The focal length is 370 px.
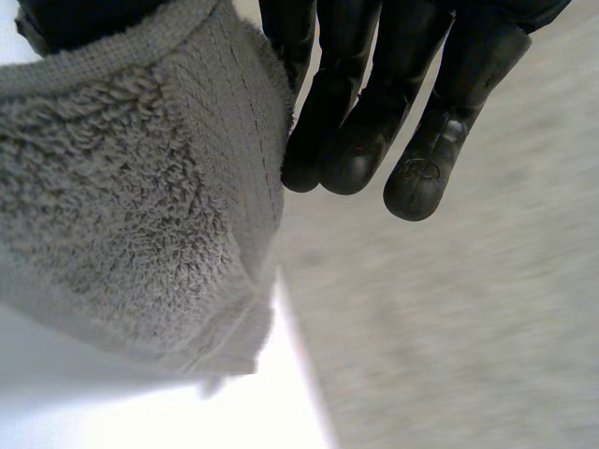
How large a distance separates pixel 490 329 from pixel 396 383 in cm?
15.9

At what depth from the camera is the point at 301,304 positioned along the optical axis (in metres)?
0.62

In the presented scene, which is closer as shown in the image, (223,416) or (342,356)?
(223,416)

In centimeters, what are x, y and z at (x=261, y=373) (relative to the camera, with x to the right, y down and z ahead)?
(-4.5, 19.7, 47.6)

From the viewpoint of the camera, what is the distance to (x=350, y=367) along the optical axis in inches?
22.92

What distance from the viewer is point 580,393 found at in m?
0.47

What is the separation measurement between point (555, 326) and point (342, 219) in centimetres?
32.6

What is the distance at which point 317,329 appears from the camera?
0.60 metres

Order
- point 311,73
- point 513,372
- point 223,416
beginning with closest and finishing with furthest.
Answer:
point 223,416
point 513,372
point 311,73

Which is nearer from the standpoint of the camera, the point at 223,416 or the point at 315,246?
the point at 223,416

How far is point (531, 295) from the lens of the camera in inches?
19.54

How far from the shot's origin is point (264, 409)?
0.45m

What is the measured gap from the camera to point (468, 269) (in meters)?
0.53

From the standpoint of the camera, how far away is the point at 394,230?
56.8 cm

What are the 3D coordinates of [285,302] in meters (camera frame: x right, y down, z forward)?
(-0.017, 0.136, 0.620)

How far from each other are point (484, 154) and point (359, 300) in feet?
0.93

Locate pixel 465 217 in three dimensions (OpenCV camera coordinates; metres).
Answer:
(0.245, -0.006, 0.532)

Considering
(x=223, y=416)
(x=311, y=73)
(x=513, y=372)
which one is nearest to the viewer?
(x=223, y=416)

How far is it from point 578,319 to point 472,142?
0.27 m

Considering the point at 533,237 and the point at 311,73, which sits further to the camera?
the point at 311,73

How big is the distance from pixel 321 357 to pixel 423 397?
16.2cm

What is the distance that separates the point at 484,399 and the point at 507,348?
0.08 metres

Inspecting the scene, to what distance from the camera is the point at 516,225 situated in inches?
19.97
